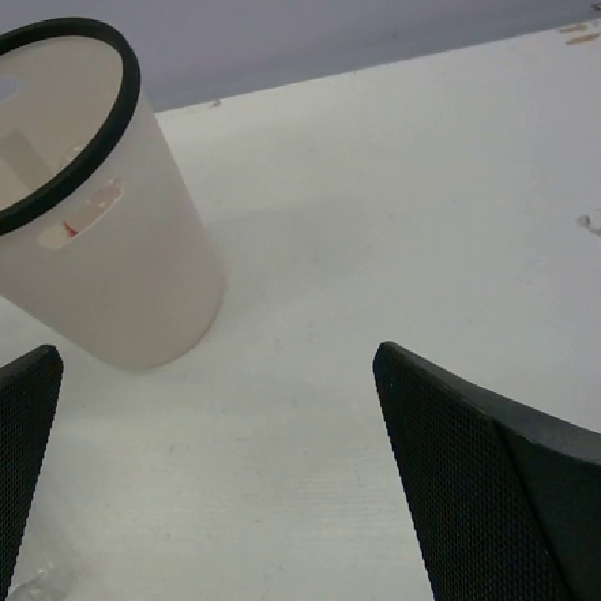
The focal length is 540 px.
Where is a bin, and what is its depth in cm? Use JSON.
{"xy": [104, 260], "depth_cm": 34.8}
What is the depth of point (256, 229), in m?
0.545
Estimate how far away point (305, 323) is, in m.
0.475
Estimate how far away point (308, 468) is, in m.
0.412
